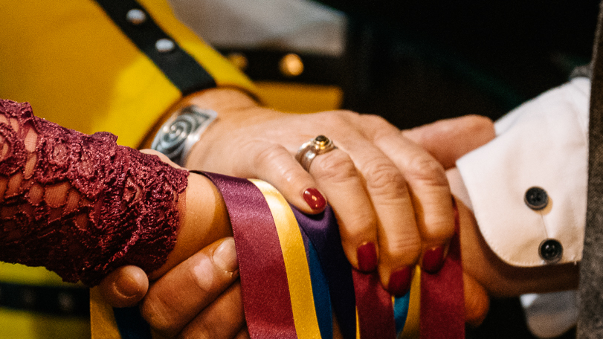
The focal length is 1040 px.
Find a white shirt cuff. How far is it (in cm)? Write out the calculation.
Position in the image: (534, 179)
Opposite edges: (513, 265), (558, 87)
Apparent size = √((558 - 513)² + (265 - 87)²) = 184 px
True size ≈ 10.7 cm
Depth = focal length × true size / apparent size = 1040 × 10.7 / 184 = 60.5 cm
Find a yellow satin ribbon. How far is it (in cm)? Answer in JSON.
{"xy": [305, 319], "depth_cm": 54.1}
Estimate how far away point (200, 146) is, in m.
0.625
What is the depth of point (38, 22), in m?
0.659
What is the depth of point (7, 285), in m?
0.712
